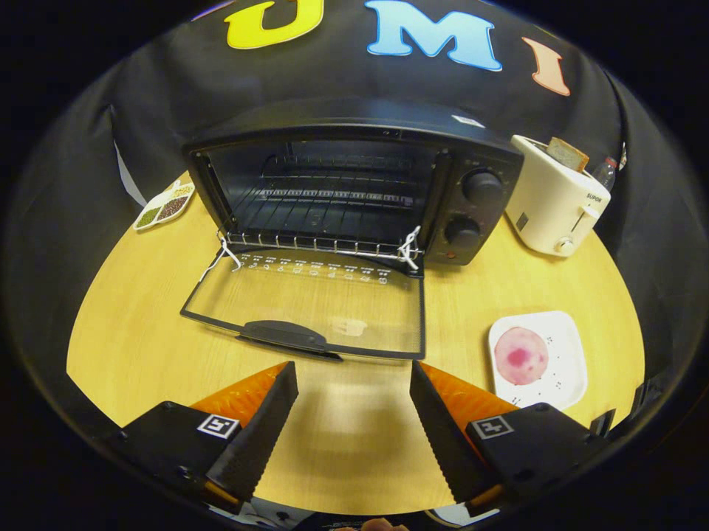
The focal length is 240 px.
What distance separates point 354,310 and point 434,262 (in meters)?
0.118

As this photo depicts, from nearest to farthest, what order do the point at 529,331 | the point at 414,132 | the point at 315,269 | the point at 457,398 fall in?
the point at 457,398 → the point at 414,132 → the point at 529,331 → the point at 315,269

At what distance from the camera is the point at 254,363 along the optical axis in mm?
224

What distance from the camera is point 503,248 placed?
0.331 metres

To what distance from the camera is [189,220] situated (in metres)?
0.431

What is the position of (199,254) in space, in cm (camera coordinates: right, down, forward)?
(-27.4, -2.3, 35.4)

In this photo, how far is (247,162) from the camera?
29.0 centimetres

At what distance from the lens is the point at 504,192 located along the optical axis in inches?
7.06

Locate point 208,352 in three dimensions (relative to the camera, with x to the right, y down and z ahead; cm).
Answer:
(-17.8, 11.9, 23.0)

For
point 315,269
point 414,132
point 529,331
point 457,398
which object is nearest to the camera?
point 457,398

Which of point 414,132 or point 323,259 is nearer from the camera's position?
point 414,132

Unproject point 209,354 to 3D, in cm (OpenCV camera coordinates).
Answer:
(-17.6, 12.2, 22.8)

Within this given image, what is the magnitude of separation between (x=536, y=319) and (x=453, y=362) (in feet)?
0.444

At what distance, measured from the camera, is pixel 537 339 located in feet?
0.686

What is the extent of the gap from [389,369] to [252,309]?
18.2 cm

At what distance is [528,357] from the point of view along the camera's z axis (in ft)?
0.639

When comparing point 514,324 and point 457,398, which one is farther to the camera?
point 514,324

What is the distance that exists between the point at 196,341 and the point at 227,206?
20.4 cm

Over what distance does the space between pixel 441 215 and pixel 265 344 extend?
24.1cm

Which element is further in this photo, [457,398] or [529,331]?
[529,331]

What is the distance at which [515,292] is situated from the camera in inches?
10.73

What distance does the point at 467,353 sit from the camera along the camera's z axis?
0.220 metres

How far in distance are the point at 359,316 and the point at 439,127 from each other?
0.775 feet
